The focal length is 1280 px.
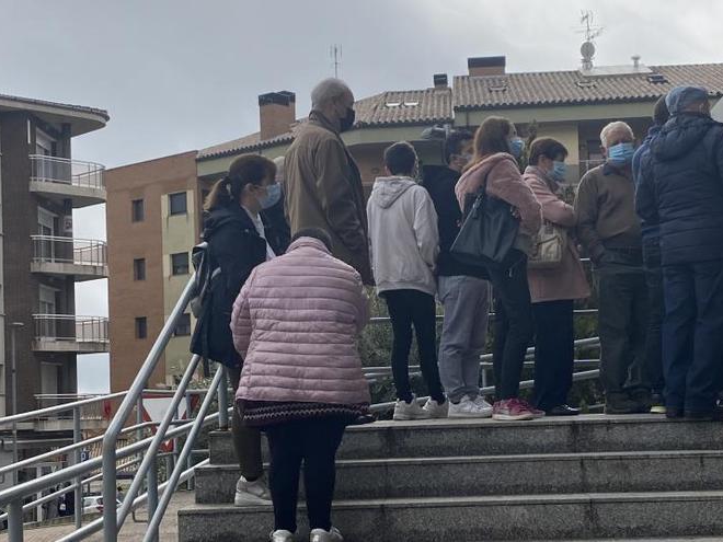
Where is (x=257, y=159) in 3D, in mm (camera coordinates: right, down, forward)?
(-558, -603, 6953)

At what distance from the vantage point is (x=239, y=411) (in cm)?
615

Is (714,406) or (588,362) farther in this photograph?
(588,362)

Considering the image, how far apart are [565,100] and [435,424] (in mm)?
42390

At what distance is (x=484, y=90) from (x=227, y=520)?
153 feet

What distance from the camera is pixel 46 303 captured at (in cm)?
5417

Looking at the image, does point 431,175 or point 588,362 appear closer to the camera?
point 431,175

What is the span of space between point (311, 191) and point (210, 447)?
1516 mm

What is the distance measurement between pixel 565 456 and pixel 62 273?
4932cm

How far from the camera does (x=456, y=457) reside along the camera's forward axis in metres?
6.72

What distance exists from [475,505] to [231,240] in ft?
6.04

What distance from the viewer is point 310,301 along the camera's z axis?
5.84 metres

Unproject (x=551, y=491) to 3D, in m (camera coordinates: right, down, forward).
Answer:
(0.96, 1.11, 6.44)

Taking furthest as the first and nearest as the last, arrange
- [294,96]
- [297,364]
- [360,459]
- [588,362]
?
[294,96] → [588,362] → [360,459] → [297,364]

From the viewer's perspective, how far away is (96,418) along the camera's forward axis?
47201 mm

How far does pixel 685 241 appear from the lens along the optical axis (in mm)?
6645

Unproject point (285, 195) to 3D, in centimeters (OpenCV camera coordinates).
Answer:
(-45, -45, 764)

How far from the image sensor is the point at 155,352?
6.10 meters

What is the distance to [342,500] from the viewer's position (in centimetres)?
653

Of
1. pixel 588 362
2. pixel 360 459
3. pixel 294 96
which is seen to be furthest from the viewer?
pixel 294 96

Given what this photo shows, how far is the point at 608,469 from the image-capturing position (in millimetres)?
6411

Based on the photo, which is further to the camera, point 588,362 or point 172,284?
point 172,284

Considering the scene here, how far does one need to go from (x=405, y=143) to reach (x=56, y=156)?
50.0 meters
